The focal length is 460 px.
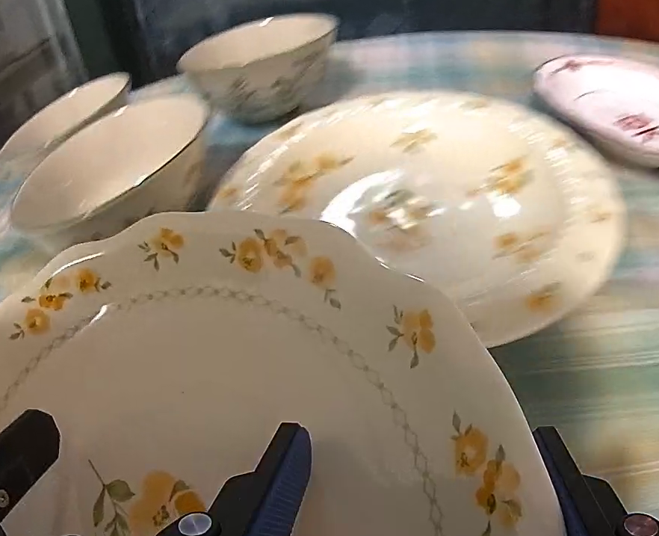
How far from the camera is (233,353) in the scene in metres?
0.140

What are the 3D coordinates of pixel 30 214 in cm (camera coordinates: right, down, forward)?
(-17.2, -3.5, 22.2)

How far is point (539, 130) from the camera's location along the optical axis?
238 millimetres

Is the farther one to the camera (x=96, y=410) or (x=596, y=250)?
(x=596, y=250)

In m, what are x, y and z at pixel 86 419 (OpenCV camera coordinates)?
(-0.087, 0.048, 0.138)

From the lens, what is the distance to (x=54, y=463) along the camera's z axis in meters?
0.129

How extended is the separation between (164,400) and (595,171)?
22.0 centimetres

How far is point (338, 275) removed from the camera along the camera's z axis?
0.131 meters

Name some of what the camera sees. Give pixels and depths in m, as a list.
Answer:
- small red-trimmed dish (645, 113): 0.293 m
- deep yellow-flowered plate (428, 202): 0.245 m

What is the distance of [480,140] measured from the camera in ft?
0.848

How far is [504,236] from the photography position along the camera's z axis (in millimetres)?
214

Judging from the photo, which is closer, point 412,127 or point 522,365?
point 522,365

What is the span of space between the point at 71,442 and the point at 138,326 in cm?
4.8

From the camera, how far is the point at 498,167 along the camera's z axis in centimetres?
24.7

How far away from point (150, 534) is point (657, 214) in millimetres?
290

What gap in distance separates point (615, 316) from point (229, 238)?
166mm

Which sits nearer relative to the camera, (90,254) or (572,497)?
(572,497)

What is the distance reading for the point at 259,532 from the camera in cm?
7.3
